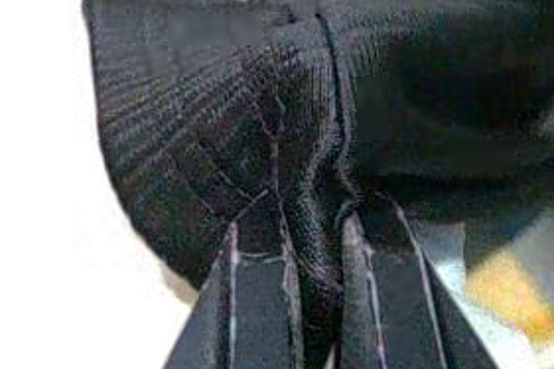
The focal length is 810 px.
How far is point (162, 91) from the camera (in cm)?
12.5
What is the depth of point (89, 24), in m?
0.149
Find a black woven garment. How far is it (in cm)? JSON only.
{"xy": [399, 70], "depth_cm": 10.2}
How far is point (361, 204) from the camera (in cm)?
9.0
